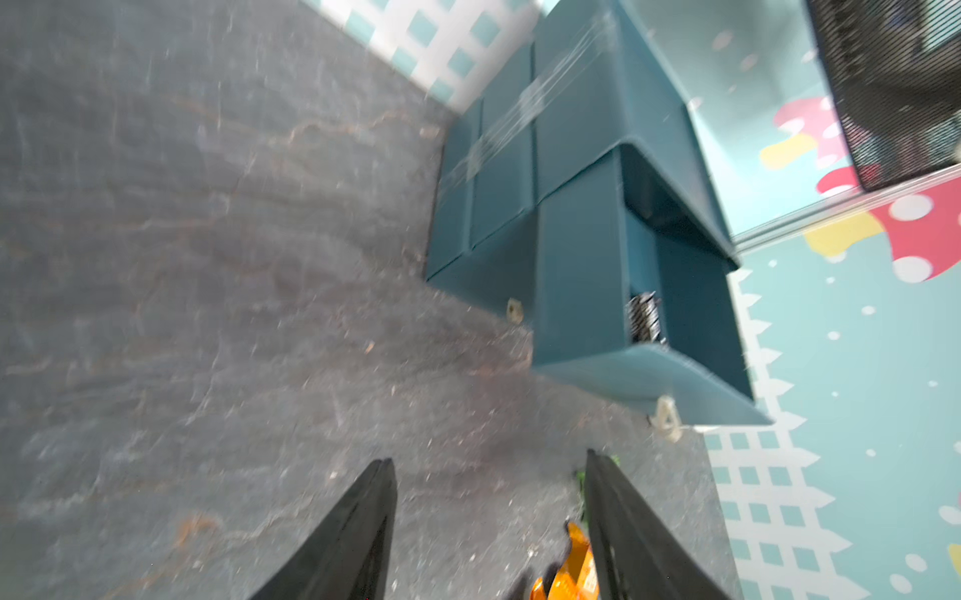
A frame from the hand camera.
[INFO] lateral gap to the drawer located at <576, 269>: right: 0.05 m
[INFO] depth of the drawer located at <576, 269>: 0.18 m
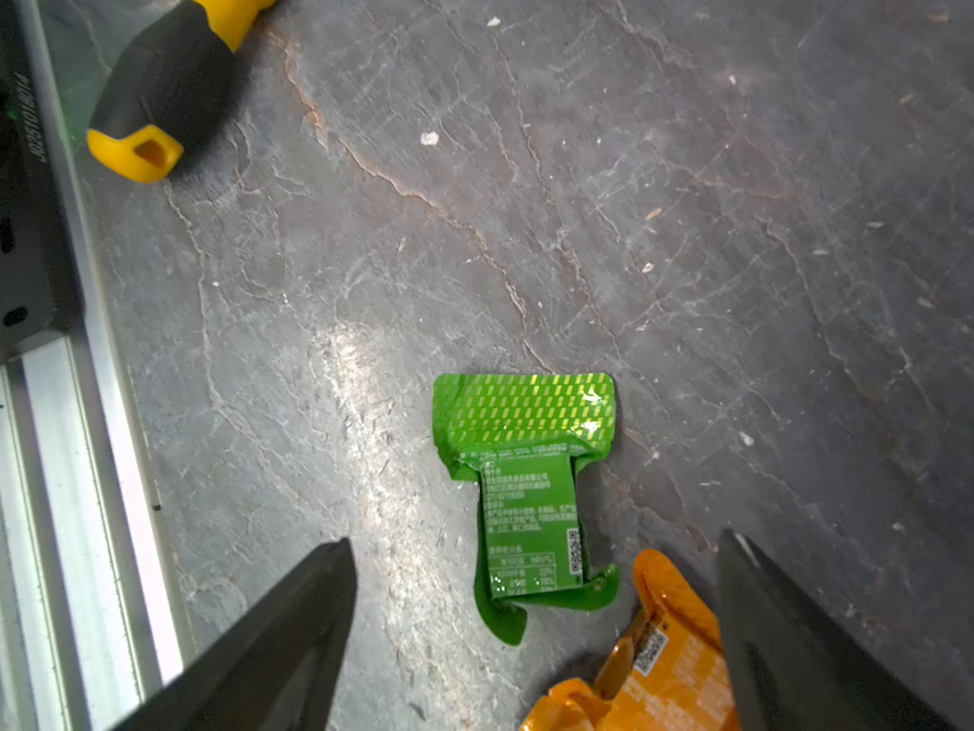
[INFO] lateral gap to the orange cookie located at <654, 667>: right: 0.04 m
[INFO] depth of the green cookie located at <527, 515>: 0.14 m
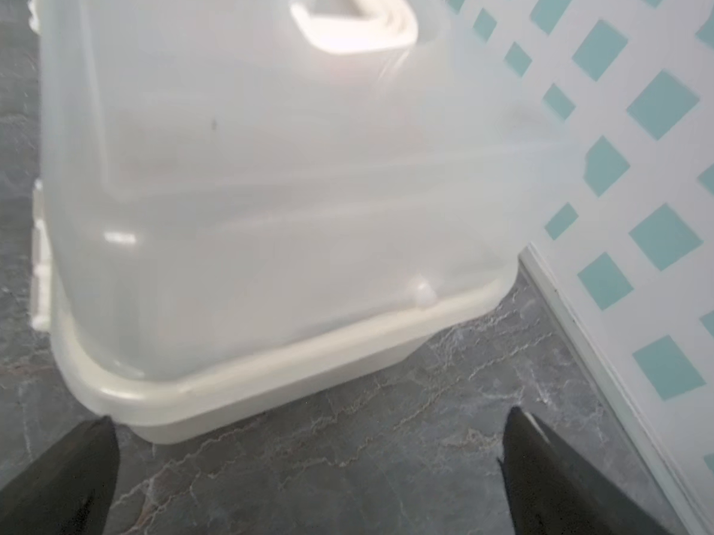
[INFO] depth of the translucent white case located at <265, 156>: 0.09 m
